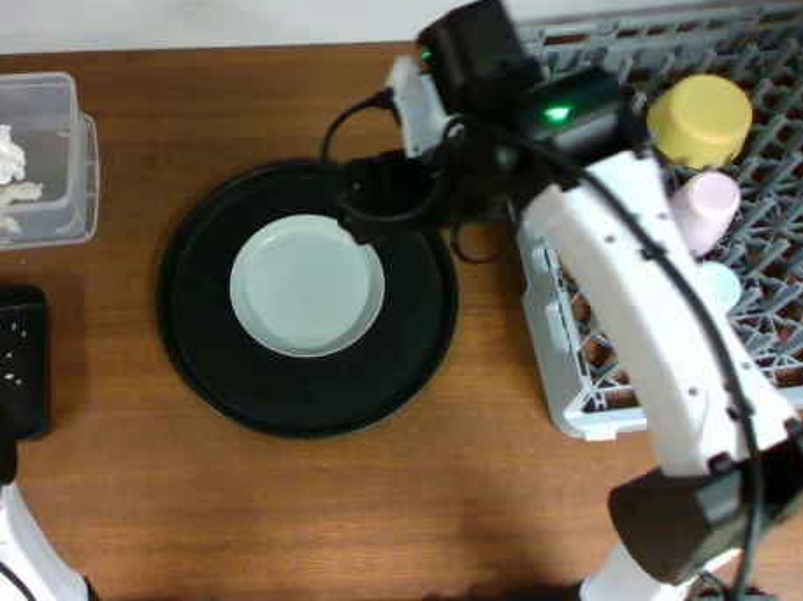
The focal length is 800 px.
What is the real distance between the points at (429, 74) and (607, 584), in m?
0.419
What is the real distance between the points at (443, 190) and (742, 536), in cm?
29.6
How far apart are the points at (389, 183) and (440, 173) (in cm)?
4.5
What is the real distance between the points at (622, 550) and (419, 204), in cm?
29.5
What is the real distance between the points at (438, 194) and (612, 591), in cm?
34.0
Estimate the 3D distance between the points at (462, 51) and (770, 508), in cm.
33.7
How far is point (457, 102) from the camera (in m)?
0.547
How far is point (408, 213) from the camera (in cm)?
62.4
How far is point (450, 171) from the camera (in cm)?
58.0
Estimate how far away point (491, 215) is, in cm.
65.2
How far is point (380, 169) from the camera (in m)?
0.628
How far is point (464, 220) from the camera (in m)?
0.642
